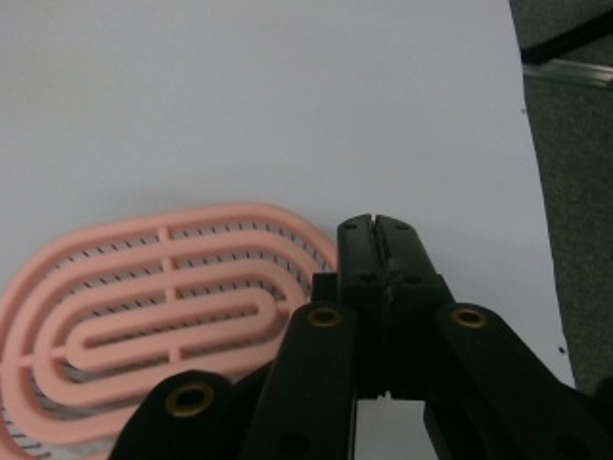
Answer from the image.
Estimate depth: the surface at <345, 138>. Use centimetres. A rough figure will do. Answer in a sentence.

The surface at <345, 138> appears at a camera distance of 20 cm.

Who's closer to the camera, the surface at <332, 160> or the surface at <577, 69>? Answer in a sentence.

Measured from the camera, the closer of the surface at <332, 160> and the surface at <577, 69> is the surface at <332, 160>.

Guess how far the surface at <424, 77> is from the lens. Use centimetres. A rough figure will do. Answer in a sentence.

In camera coordinates, the surface at <424, 77> has a depth of 23 cm.

